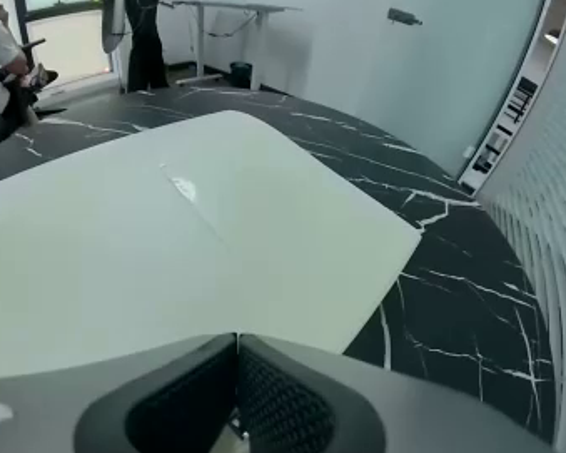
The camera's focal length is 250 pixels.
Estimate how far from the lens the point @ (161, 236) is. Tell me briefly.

Looks like 202 mm.

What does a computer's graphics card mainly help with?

Rendering images and video

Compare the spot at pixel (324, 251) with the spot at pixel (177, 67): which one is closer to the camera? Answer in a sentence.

I'd say the spot at pixel (324, 251).

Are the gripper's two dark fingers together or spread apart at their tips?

Together at the tips

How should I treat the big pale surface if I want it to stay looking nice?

Wipe it gently with a soft cloth and avoid dragging anything sharp across it.

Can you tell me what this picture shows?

A gripper with dark fingers faces a large pale, smooth surface with a rounded corner, set above a black, white-veined marble-patterned surface in a bright room.

